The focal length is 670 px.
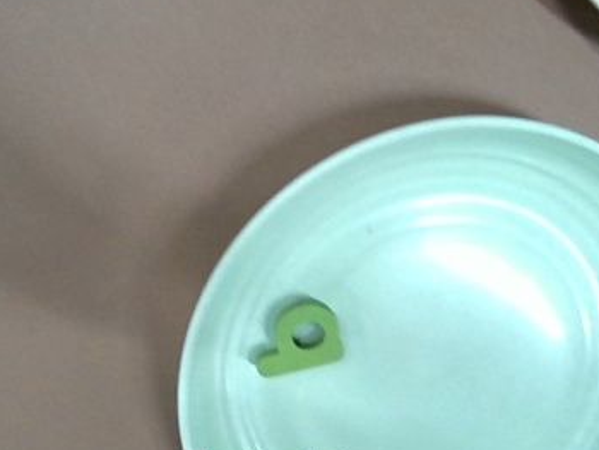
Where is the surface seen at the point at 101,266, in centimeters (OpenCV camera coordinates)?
(-7.0, 1.5, 23.6)

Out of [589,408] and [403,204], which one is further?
[589,408]

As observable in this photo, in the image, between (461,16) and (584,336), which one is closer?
(461,16)

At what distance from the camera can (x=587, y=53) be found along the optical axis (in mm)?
236

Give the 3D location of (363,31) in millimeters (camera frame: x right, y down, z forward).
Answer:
(22, -65, 228)

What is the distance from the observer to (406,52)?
0.756ft

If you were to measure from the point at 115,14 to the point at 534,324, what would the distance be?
18.7 cm

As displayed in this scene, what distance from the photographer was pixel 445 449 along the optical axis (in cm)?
25.9

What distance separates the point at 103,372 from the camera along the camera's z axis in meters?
0.245

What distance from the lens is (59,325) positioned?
0.239 meters

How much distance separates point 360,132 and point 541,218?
0.072 meters

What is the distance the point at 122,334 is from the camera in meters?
0.242

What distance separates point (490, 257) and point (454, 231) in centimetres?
1.8

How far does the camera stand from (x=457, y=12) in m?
0.229

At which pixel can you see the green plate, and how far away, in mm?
[551, 356], 255 mm

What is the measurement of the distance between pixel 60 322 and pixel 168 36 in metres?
0.108

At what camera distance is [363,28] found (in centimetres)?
22.8
